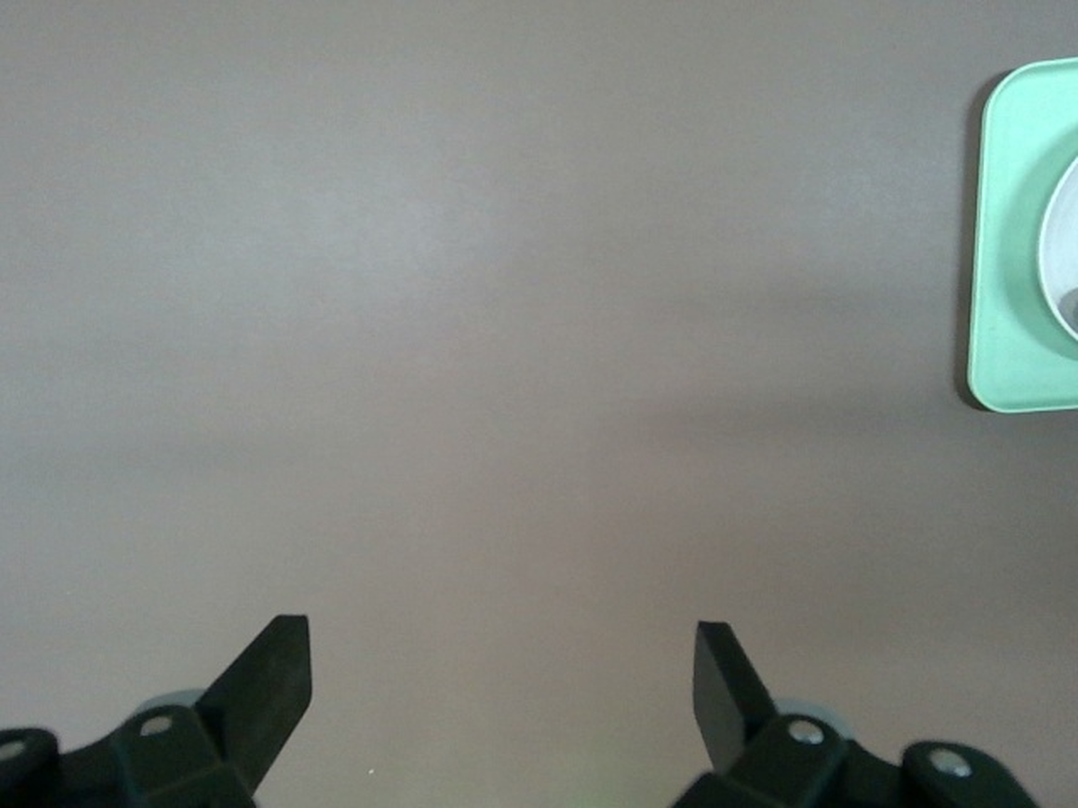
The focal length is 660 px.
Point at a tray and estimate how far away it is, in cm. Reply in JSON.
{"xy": [1023, 357], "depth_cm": 53.3}
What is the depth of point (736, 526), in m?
0.584
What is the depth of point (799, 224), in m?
0.524
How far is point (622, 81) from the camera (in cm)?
50.9
